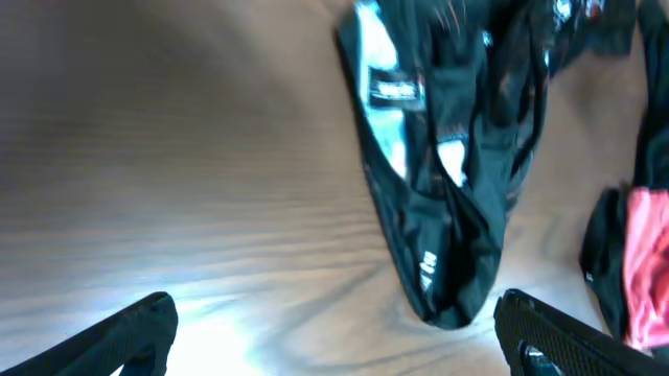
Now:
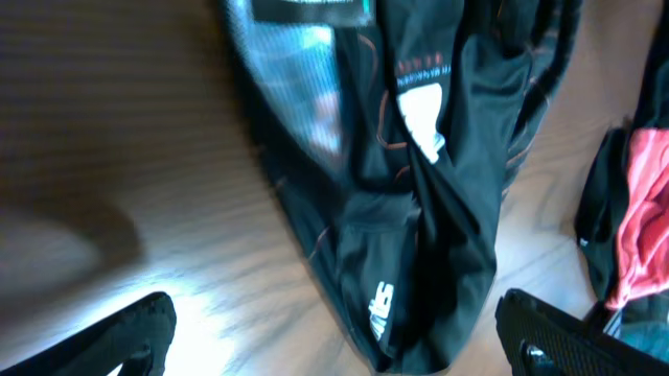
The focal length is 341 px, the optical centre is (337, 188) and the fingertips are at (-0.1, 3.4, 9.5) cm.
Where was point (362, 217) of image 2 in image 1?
[418, 210]
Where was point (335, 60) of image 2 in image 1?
[404, 127]
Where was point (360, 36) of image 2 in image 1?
[417, 115]
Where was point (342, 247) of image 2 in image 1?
[406, 226]
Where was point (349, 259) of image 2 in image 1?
[409, 236]
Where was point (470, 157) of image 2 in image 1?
[480, 186]
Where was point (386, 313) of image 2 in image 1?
[430, 274]
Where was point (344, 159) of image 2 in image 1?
[408, 179]
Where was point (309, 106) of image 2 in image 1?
[392, 148]
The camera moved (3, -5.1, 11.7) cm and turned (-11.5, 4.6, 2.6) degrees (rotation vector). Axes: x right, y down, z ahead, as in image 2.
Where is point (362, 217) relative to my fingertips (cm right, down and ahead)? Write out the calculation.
Same point in image 1: (418, 210)
Lens distortion: small
With the camera's turn undone = (418, 210) rotated by (11.5, -4.6, -2.6) degrees = (389, 138)
Parallax in y = 138 - 217 = -79 px
Pixels from centre = 138 - 188 = -50 px
Depth = (focal length × move down - pixels from centre × move ahead) / parallax = (341 × (-5.1) - (-50) × 11.7) / (-79) = (-1739.1 - (-585)) / (-79) = -1154.1 / (-79) = 14.6 cm
Right of the camera = (x - centre x) × depth / focal length = (362 - 337) × 14.6 / 341 = 1.1 cm
Down from the camera = (y - centre y) × depth / focal length = (217 - 188) × 14.6 / 341 = 1.2 cm
Offset = (right, down, depth) - fingertips = (1.1, 1.2, 14.6) - (-0.1, 3.4, 9.5) = (1.2, -2.2, 5.1) cm
If I closed now, would that point be between the fingertips? no
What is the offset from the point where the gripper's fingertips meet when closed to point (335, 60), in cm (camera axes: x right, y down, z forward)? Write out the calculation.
Same point in image 1: (404, 127)
Lens distortion: small, but the parallax is too slight for a reliable depth
Estimated depth ≈ 13.8 cm
Right of the camera = (x - centre x) × depth / focal length = (335 - 337) × 13.8 / 341 = -0.1 cm
Down from the camera = (y - centre y) × depth / focal length = (60 - 188) × 13.8 / 341 = -5.2 cm
Offset = (right, down, depth) - fingertips = (-0.1, -5.2, 13.8) - (-0.1, 3.4, 9.5) = (0.0, -8.6, 4.3) cm
If I closed now, would that point be between the fingertips? no
